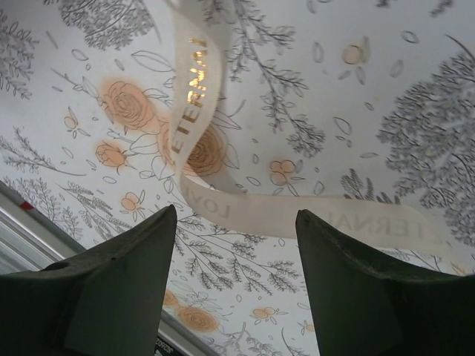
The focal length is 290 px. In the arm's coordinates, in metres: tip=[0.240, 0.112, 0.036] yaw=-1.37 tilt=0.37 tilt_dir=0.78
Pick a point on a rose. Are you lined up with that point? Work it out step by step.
Rose: pixel (197, 319)
Spot straight below the gripper: (245, 185)
Error right in the image ~ -0.044 m
Error up in the image ~ -0.158 m
Image right, in the arm's axes = (cos(yaw), sin(yaw)) = (cos(-1.37), sin(-1.37)) = (0.199, -0.980)
Image up, in the arm's axes = (-sin(yaw), cos(yaw)) = (0.980, 0.199)
Move = error right * image right + error up * image up = -0.044 * (0.199, -0.980) + (-0.158) * (0.980, 0.199) = (-0.164, 0.012) m
Target = tip + move = (0.240, 0.112) + (-0.164, 0.012) = (0.076, 0.124) m
Distance to move = sqrt((-0.164)**2 + 0.012**2) = 0.164 m
Lined up (within 0.02 m)? 0.164 >= 0.02, so no
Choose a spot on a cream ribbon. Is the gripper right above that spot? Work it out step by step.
Cream ribbon: pixel (268, 215)
Spot straight below the gripper: (245, 185)
Error right in the image ~ 0.014 m
Error up in the image ~ -0.019 m
Image right, in the arm's axes = (cos(yaw), sin(yaw)) = (cos(-1.37), sin(-1.37)) = (0.199, -0.980)
Image up, in the arm's axes = (-sin(yaw), cos(yaw)) = (0.980, 0.199)
Move = error right * image right + error up * image up = 0.014 * (0.199, -0.980) + (-0.019) * (0.980, 0.199) = (-0.016, -0.018) m
Target = tip + move = (0.240, 0.112) + (-0.016, -0.018) = (0.224, 0.094) m
Distance to move = sqrt((-0.016)**2 + (-0.018)**2) = 0.024 m
Lined up (within 0.02 m)? 0.024 >= 0.02, so no
